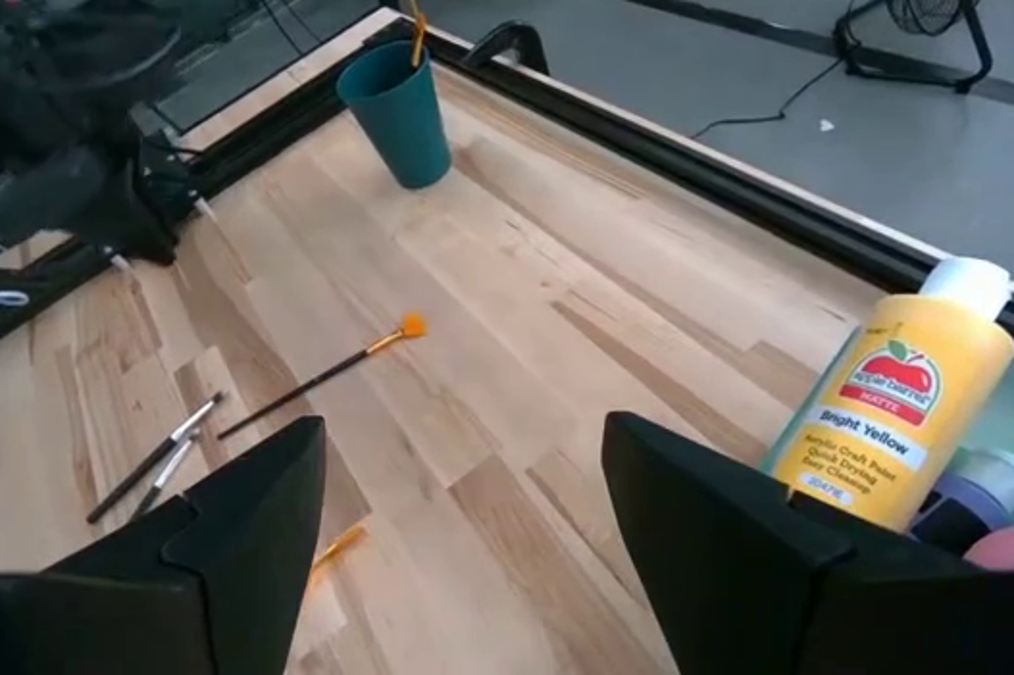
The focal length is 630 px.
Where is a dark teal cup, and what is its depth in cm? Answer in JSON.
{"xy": [403, 100], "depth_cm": 50.0}
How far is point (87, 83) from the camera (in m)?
0.331
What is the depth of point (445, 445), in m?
0.401
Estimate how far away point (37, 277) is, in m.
0.660
